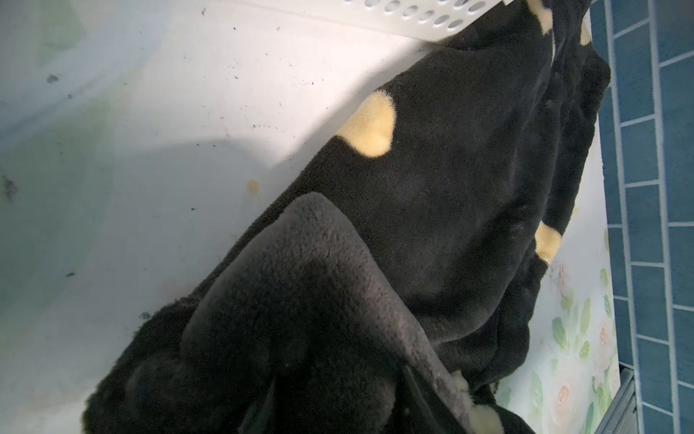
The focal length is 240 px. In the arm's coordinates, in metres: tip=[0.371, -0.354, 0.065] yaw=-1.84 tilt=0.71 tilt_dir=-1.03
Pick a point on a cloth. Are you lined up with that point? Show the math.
Cloth: pixel (463, 160)
Where the gripper would land if lowered vertically: (342, 362)
Offset right in the image ≈ 0.102 m
Offset up in the image ≈ 0.092 m
Image right, in the arm's axes = (cos(yaw), sin(yaw)) = (cos(-1.84), sin(-1.84)) = (-0.266, -0.964)
Image up, in the arm's axes = (-sin(yaw), cos(yaw)) = (0.964, -0.266)
Move = offset right × image right + offset up × image up = 0.102 × (-0.266, -0.964) + 0.092 × (0.964, -0.266) = (0.062, -0.123) m
Target = tip + move = (0.371, -0.354) + (0.062, -0.123) = (0.433, -0.477) m
Length of the move = √(0.062² + (-0.123)²) = 0.138 m
Lined up (within 0.02 m)? 0.138 ≥ 0.02, so no
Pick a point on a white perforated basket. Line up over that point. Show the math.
White perforated basket: pixel (427, 20)
Where the gripper would land if lowered vertically: (342, 362)
Offset right in the image ≈ 0.068 m
Offset up in the image ≈ 0.165 m
Image right, in the arm's axes = (cos(yaw), sin(yaw)) = (cos(-1.84), sin(-1.84)) = (-0.266, -0.964)
Image up, in the arm's axes = (-sin(yaw), cos(yaw)) = (0.964, -0.266)
Move = offset right × image right + offset up × image up = 0.068 × (-0.266, -0.964) + 0.165 × (0.964, -0.266) = (0.141, -0.109) m
Target = tip + move = (0.371, -0.354) + (0.141, -0.109) = (0.512, -0.463) m
Length of the move = √(0.141² + (-0.109)²) = 0.178 m
Lined up before moving (within 0.02 m)? 0.178 ≥ 0.02, so no
